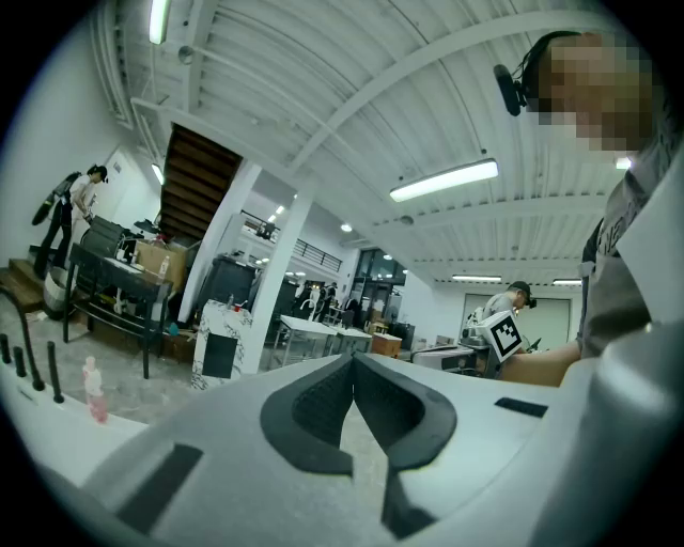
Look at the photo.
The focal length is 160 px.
depth at the spot at pixel (335, 259): 5.29m.
the spot at pixel (389, 219) camera distance: 2.83m.
the spot at pixel (333, 252) depth: 5.30m.
the spot at pixel (239, 347) depth estimate: 1.26m.
the spot at pixel (341, 284) or the spot at pixel (373, 347) in front: The spot at pixel (373, 347).
the spot at pixel (301, 176) distance from viewpoint: 2.07m.
